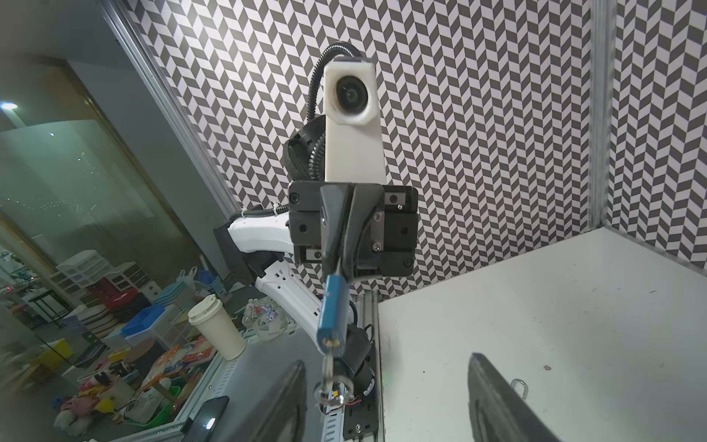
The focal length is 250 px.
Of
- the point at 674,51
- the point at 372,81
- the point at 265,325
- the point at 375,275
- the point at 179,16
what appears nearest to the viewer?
the point at 372,81

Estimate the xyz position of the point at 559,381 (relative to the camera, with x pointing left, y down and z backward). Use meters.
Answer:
(-0.312, 0.241, -0.431)

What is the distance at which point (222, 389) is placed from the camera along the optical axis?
2.254 ft

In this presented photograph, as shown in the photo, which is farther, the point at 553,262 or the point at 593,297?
the point at 553,262

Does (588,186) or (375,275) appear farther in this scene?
(588,186)

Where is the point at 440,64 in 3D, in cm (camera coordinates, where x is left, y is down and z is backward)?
(-14.5, -38.6, -59.3)

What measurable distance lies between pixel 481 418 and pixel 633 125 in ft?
2.643

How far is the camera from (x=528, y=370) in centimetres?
46.5

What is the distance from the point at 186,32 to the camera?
1.800 feet

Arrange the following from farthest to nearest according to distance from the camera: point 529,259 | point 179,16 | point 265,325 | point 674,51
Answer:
point 265,325 > point 529,259 > point 179,16 > point 674,51

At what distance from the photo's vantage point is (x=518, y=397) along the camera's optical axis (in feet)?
0.223

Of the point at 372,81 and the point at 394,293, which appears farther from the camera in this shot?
the point at 394,293

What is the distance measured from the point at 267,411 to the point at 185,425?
81.4 cm

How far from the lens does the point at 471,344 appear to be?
54.6cm

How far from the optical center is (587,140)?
672 millimetres

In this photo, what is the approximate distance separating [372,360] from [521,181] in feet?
2.023

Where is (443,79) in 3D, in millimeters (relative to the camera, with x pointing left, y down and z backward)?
(-156, -359, -605)

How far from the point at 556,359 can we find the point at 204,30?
0.974m

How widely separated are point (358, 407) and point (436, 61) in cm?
75.0

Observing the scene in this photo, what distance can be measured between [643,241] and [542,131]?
1.226 feet

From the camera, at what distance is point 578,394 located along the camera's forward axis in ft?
1.336

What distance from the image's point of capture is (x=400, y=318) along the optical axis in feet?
2.256

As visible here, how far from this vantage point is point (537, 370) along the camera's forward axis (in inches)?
18.11
